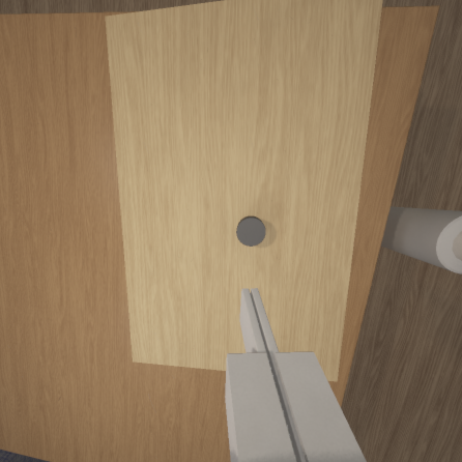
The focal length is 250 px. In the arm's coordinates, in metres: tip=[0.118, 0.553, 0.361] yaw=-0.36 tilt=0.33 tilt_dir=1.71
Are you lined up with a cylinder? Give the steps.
Cylinder: pixel (251, 231)
Spot straight below the gripper: (245, 232)
Gap right in the image ≈ 0.008 m
Gap up in the image ≈ 0.002 m
Image right, in the arm's axes = (cos(yaw), sin(yaw)) = (cos(-0.36), sin(-0.36)) = (0.936, -0.352)
Image up, in the arm's axes = (-sin(yaw), cos(yaw)) = (0.352, 0.936)
Move = gap right · image right + gap up · image up = 0.008 · (0.936, -0.352) + 0.002 · (0.352, 0.936) = (0.008, -0.001) m
Goal = tip + move = (0.118, 0.553) + (0.008, -0.001) = (0.126, 0.552) m
Distance to move = √(0.008² + (-0.001)²) = 0.008 m
Lined up (within 0.02 m)? 0.008 < 0.02, so yes
